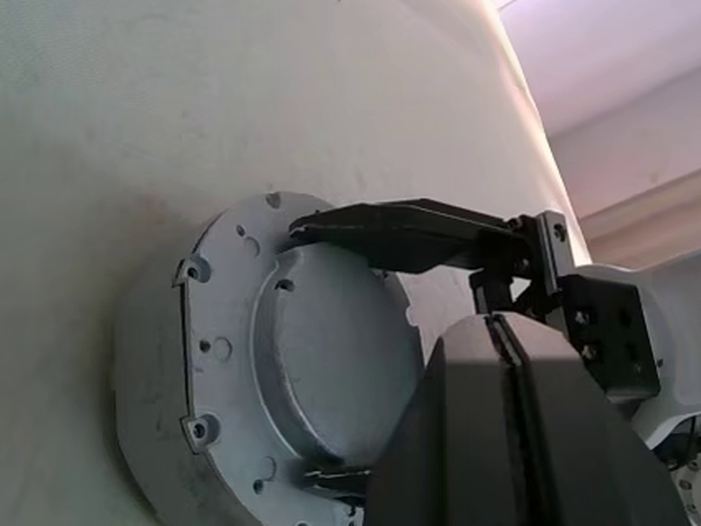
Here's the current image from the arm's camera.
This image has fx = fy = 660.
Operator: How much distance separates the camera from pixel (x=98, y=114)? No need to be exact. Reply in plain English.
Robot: Looking through the camera, pixel (x=98, y=114) is about 188 mm away.
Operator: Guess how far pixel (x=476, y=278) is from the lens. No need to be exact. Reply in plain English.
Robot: The depth at pixel (x=476, y=278) is 204 mm.
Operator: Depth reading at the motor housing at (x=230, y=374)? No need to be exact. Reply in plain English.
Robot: By my estimate, the motor housing at (x=230, y=374) is 144 mm from the camera.
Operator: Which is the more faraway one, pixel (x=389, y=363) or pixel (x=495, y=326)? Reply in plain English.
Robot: Seen from the camera, of pixel (x=389, y=363) and pixel (x=495, y=326) the further one is pixel (x=389, y=363).
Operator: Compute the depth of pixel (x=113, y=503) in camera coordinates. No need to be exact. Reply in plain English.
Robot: The distance between the lens and pixel (x=113, y=503) is 146 mm.
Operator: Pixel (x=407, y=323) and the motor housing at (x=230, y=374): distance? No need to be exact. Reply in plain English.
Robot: The distance from pixel (x=407, y=323) to the motor housing at (x=230, y=374) is 75 mm.
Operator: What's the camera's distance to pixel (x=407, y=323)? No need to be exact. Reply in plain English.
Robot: The depth at pixel (x=407, y=323) is 205 mm.
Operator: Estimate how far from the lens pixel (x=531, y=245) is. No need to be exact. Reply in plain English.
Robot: Pixel (x=531, y=245) sits 193 mm from the camera.
